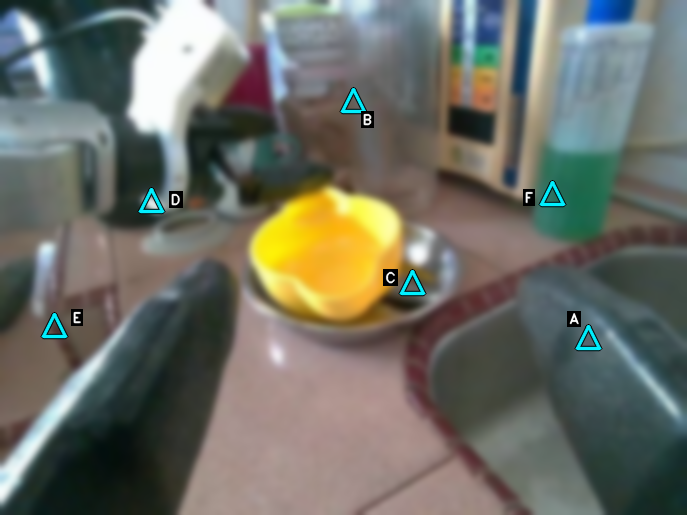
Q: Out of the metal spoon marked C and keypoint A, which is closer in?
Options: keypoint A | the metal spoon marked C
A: keypoint A
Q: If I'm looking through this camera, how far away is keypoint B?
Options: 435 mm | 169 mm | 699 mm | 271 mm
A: 435 mm
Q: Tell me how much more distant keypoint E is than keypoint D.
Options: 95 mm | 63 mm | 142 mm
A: 95 mm
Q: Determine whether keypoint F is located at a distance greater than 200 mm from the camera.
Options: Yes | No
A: Yes
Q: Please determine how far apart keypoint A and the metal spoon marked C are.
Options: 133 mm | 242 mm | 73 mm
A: 242 mm
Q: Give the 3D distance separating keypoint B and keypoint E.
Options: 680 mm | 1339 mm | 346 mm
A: 346 mm
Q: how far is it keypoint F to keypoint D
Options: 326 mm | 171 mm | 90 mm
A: 326 mm
